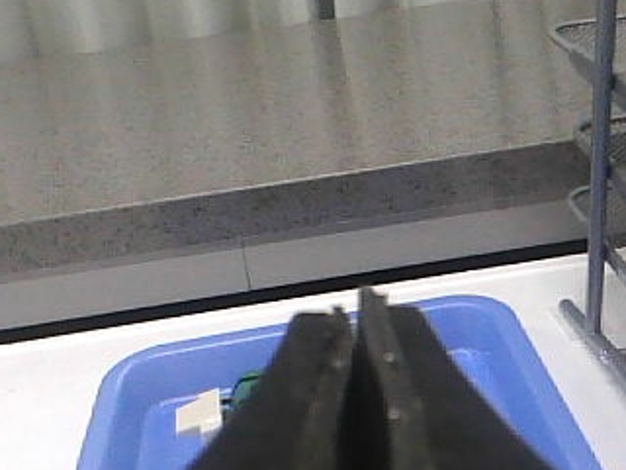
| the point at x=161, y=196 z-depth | 28 inches. |
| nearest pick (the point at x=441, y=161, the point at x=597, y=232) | The point at x=597, y=232. |
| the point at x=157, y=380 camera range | 25 inches. |
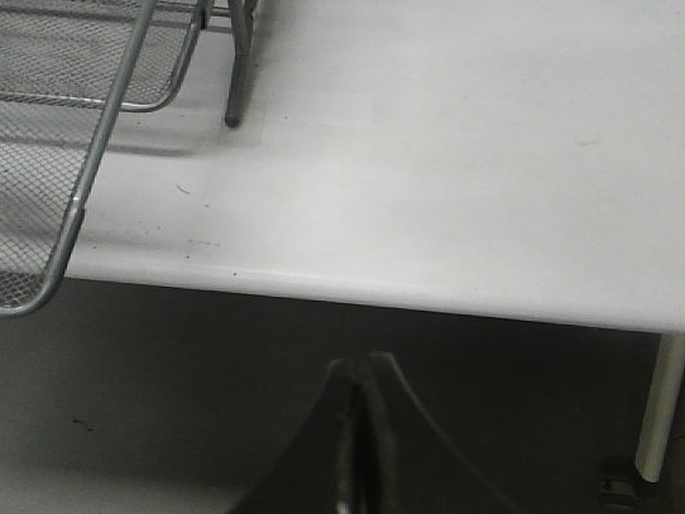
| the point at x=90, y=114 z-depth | 17 inches. |
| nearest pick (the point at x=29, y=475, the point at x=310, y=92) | The point at x=310, y=92. |
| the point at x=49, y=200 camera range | 16 inches. |
